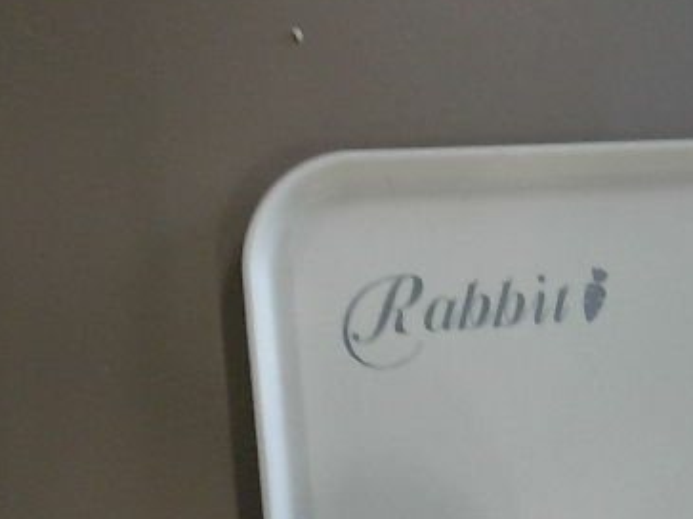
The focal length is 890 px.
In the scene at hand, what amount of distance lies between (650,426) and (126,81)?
200 millimetres

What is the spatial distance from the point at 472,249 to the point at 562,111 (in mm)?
57

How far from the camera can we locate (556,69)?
301mm

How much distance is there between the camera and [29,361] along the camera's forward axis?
0.255 m

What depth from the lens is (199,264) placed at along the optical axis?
0.267 meters

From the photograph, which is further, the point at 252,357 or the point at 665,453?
the point at 665,453

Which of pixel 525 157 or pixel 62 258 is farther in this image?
pixel 525 157

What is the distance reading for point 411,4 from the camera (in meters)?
0.295

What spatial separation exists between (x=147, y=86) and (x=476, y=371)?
0.135 meters

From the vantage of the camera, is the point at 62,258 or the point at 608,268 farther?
the point at 608,268

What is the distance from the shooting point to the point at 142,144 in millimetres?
270

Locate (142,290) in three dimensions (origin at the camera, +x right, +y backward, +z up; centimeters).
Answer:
(-6.1, -26.3, -0.9)

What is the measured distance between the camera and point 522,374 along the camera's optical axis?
284 mm

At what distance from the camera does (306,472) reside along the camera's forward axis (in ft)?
0.875

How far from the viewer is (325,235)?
11.08 inches

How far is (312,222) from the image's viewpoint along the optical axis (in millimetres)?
281

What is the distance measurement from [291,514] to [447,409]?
0.058m

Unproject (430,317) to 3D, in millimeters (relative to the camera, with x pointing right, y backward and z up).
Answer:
(27, -282, -19)

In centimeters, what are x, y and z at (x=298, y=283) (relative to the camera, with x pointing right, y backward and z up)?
(-1.5, -27.7, -0.7)

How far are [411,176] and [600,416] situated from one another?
0.326 ft

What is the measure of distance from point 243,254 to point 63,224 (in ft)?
0.174
